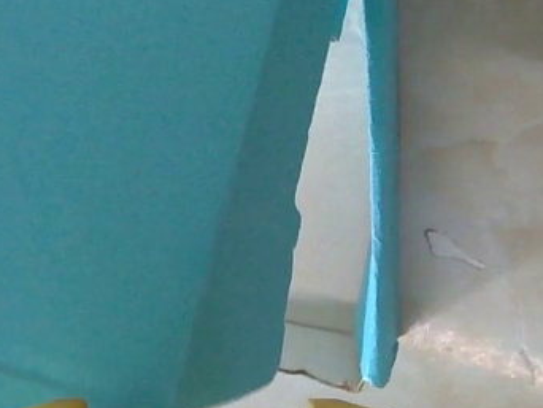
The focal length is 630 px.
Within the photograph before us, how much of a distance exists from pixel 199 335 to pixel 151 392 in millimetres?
12

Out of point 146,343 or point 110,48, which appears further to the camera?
point 110,48

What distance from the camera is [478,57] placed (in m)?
0.159

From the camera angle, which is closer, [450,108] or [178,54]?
[178,54]

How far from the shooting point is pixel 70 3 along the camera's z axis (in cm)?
14.3

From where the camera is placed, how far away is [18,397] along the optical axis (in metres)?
0.110

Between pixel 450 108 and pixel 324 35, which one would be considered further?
pixel 450 108

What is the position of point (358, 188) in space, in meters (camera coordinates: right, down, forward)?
(0.024, -0.005, 0.182)

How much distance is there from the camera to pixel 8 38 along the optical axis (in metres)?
0.149

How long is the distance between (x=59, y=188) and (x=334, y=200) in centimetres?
8.7

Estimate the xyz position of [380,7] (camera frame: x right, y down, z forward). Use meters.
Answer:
(0.025, -0.045, 0.147)

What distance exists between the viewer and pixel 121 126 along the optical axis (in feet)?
0.400

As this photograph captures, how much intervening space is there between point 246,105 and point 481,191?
8.2 centimetres

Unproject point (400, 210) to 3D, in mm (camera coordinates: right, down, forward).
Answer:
(35, 2, 178)

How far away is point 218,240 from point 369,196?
0.085 m

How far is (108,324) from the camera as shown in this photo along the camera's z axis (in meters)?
0.107

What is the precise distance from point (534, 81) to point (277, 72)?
0.071 m

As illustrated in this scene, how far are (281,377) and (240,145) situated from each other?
0.403 feet

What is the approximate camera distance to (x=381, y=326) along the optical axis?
0.576 feet

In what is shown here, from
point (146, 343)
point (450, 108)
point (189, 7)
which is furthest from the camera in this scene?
point (450, 108)

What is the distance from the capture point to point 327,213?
0.188 metres

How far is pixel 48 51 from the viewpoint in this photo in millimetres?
140

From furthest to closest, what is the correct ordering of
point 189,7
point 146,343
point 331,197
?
point 331,197
point 189,7
point 146,343
